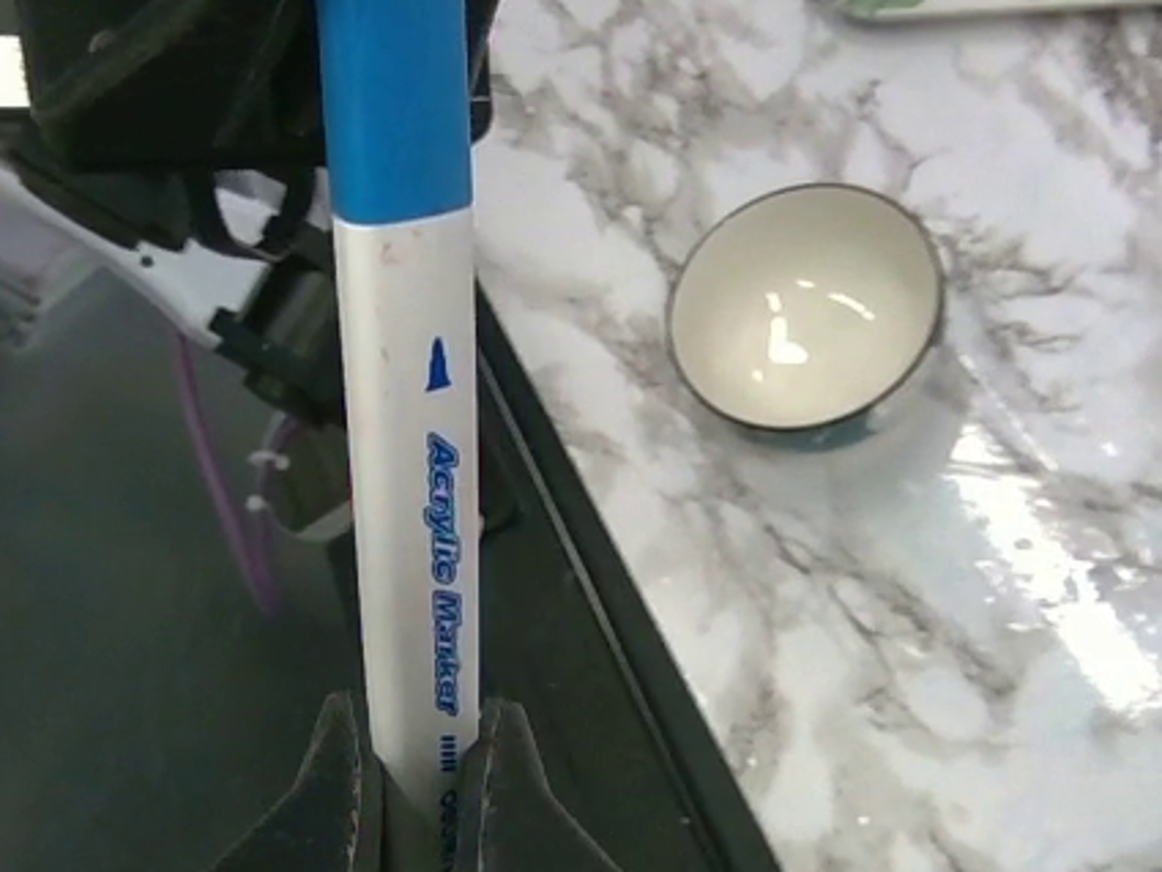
The small white bowl at (x=802, y=315) measures 11.2 cm across.
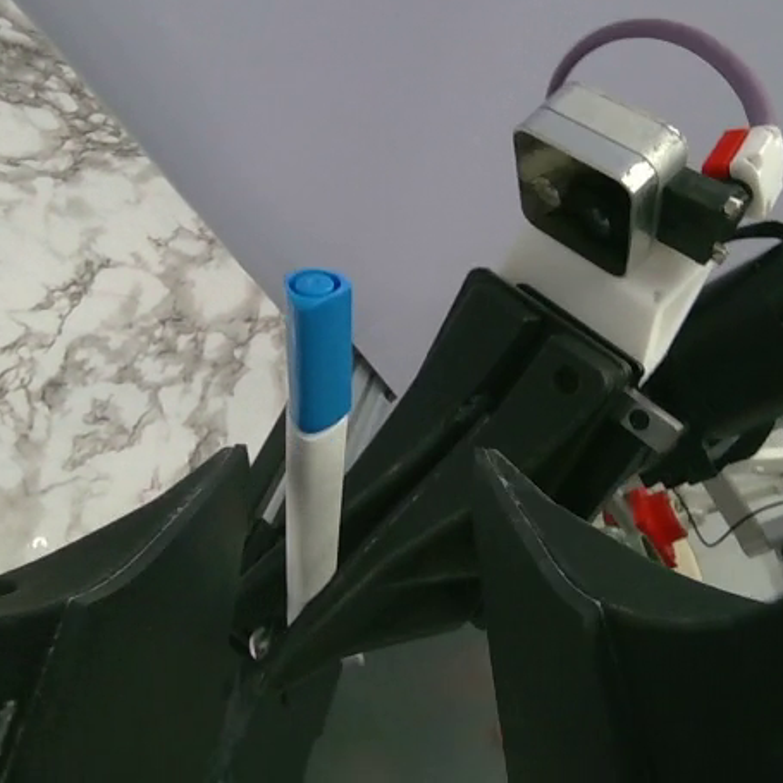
The blue cap at (x=319, y=296) measures 1.2 cm across.
